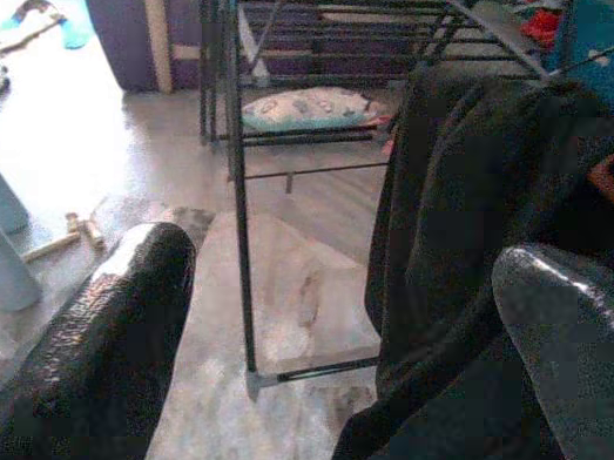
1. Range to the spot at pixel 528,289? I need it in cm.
Its depth is about 9.0 cm.
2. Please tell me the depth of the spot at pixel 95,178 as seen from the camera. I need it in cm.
Somewhere near 117.4 cm.
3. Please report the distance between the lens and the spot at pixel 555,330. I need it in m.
Its depth is about 0.081 m.
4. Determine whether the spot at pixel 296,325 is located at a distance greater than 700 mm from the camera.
yes
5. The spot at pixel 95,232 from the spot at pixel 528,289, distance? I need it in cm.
Best guess: 107.4 cm.
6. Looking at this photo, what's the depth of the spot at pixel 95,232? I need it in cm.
Looks like 103.9 cm.
